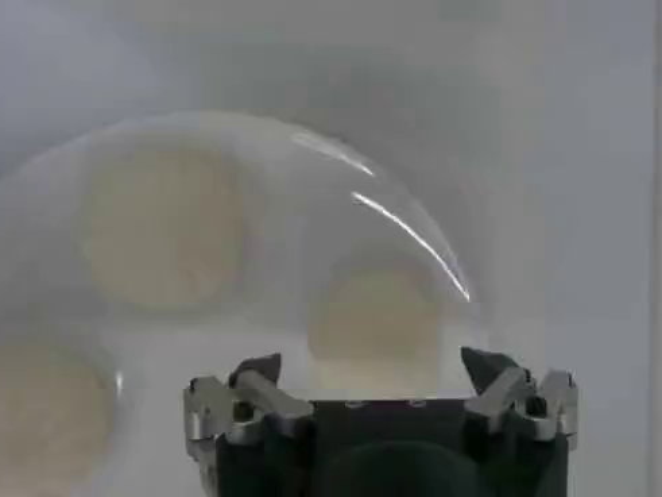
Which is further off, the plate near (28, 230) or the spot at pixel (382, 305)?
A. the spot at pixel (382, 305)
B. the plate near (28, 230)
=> A
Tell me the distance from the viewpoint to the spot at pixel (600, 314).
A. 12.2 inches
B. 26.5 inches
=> A
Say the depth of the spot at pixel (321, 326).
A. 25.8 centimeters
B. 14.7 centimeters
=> A
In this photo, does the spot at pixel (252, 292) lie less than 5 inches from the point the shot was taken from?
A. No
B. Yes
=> A
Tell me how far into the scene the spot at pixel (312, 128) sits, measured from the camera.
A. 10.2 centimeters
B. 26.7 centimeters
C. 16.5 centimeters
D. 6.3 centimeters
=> B
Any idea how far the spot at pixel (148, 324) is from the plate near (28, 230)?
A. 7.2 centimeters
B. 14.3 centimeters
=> A
